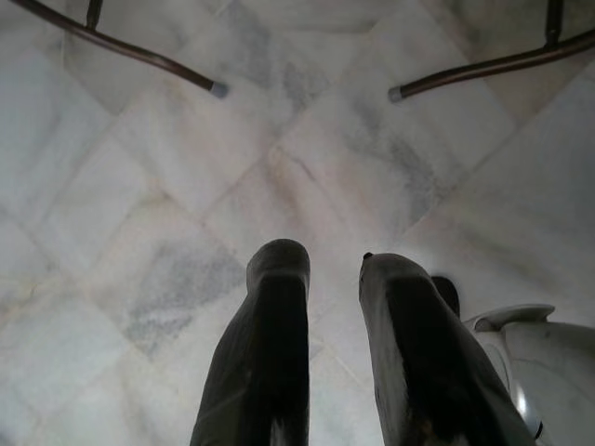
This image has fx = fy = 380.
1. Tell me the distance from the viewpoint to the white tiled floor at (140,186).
72 cm
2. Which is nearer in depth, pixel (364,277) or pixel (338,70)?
Pixel (364,277)
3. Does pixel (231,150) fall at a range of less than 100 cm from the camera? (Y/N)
Y
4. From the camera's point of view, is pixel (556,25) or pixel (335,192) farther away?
Pixel (335,192)
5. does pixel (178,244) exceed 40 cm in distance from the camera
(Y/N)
Y
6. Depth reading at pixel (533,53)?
50 cm
